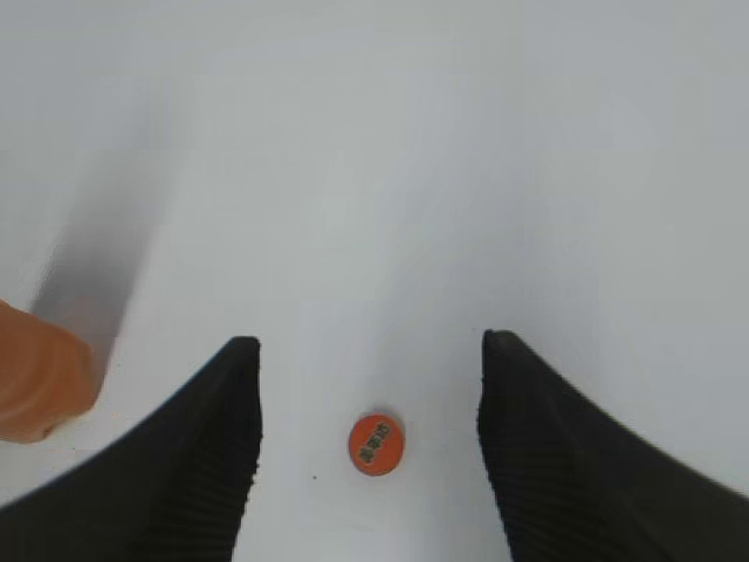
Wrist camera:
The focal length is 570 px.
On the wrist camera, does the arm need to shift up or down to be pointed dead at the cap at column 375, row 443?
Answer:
down
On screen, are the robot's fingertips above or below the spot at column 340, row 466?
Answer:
above
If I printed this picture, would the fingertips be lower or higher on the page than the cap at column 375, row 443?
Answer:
higher
